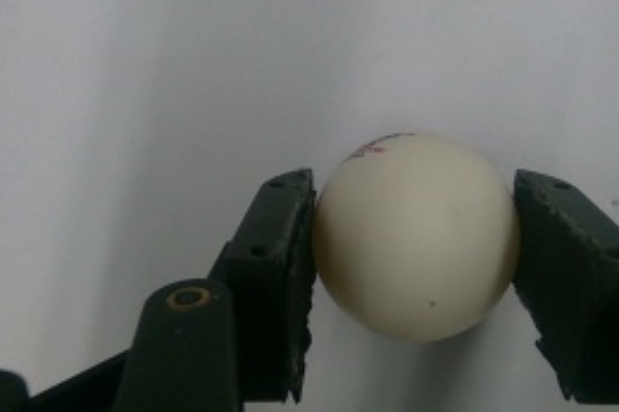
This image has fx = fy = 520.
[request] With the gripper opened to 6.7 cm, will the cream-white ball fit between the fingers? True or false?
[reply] True.
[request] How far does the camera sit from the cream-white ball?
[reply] ~7.8 cm.
